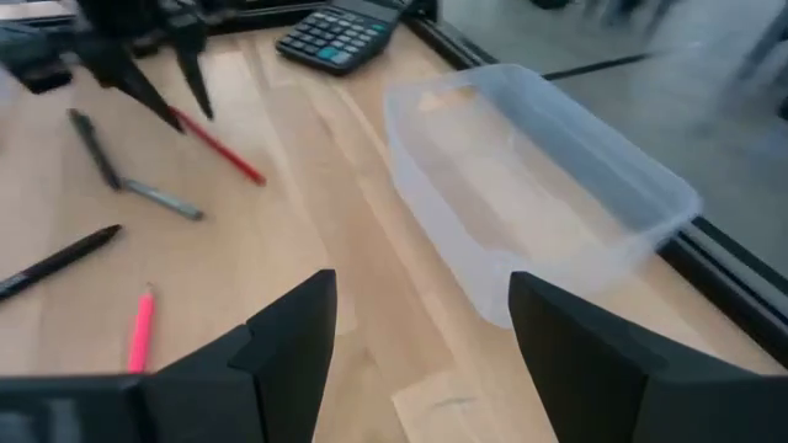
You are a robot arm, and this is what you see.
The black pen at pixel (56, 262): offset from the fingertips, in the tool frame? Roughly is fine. 245 millimeters to the left, then 70 millimeters down, then 150 millimeters forward
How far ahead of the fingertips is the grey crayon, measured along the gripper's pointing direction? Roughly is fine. 222 millimeters
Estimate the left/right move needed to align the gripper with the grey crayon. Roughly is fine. 221 millimeters to the left
